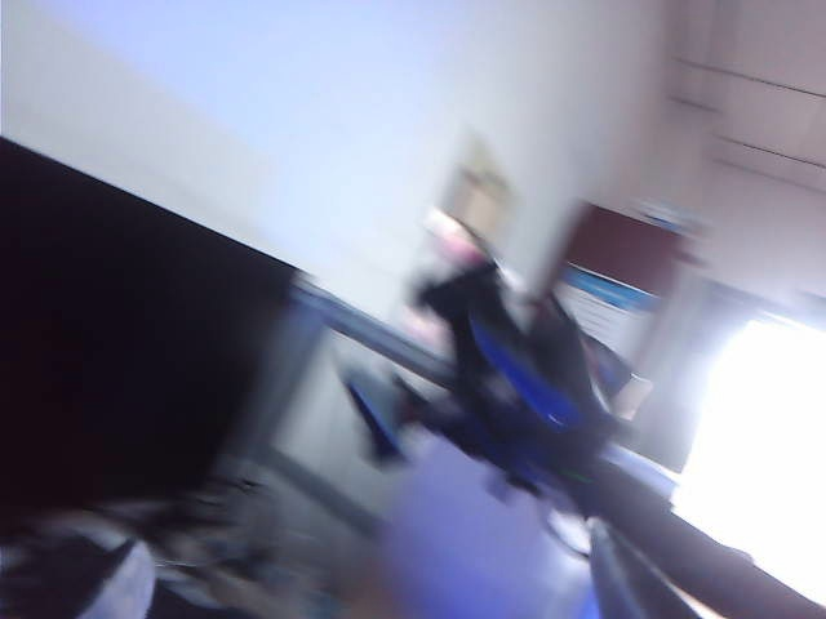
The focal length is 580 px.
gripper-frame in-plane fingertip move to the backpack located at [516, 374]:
0.058 m to the right, 0.105 m down.
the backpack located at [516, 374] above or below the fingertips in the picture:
Above.
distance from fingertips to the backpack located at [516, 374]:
0.232 m.
